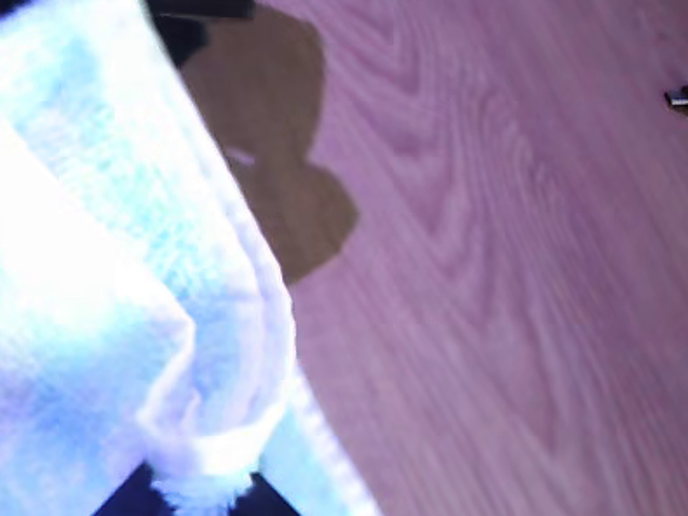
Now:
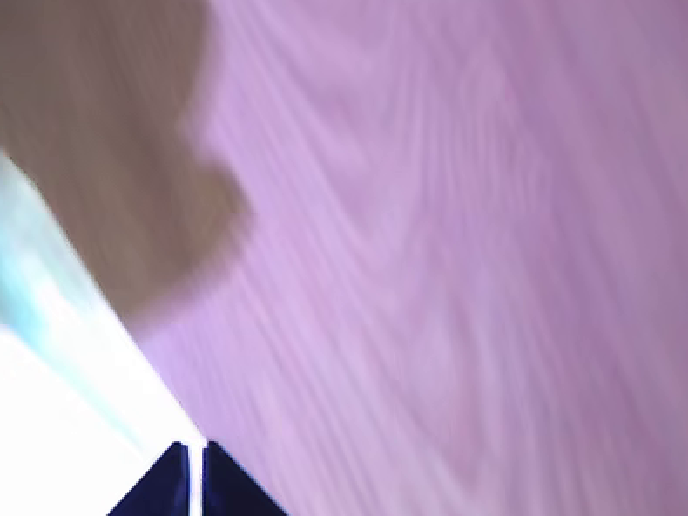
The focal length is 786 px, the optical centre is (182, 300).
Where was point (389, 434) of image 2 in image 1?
[479, 400]
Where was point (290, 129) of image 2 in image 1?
[360, 145]
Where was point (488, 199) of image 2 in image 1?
[522, 215]
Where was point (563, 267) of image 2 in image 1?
[587, 272]
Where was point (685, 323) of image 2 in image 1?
[685, 323]
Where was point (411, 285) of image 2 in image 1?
[475, 277]
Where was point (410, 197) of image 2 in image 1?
[462, 208]
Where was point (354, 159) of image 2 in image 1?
[414, 174]
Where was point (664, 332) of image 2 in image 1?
[671, 328]
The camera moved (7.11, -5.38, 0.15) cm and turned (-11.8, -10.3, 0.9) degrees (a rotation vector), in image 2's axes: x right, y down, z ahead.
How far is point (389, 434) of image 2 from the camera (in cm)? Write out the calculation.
Match in image 1: (479, 400)
Lens distortion: small
With the camera's turn undone = (479, 400) rotated by (11.8, 10.3, -0.9) degrees = (653, 232)
Parallax in x = 653 - 389 = 264 px
Pixels from centre = 653 - 182 = 471 px
Depth = (focal length · move right - pixels from centre · move ahead) / parallax = (786 · 7.11 - 471 · 0.15) / 264 = (5588.46 - 70.65) / 264 = 5517.81 / 264 = 20.9 cm
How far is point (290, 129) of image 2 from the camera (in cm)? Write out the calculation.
Match in image 1: (360, 145)
Lens distortion: small
With the camera's turn undone = (360, 145) rotated by (11.8, 10.3, -0.9) degrees = (531, -54)
Parallax in x = 531 - 290 = 241 px
Pixels from centre = 531 - 182 = 349 px
Depth = (focal length · move right - pixels from centre · move ahead) / parallax = (786 · 7.11 - 349 · 0.15) / 241 = (5588.46 - 52.35) / 241 = 5536.11 / 241 = 23.0 cm
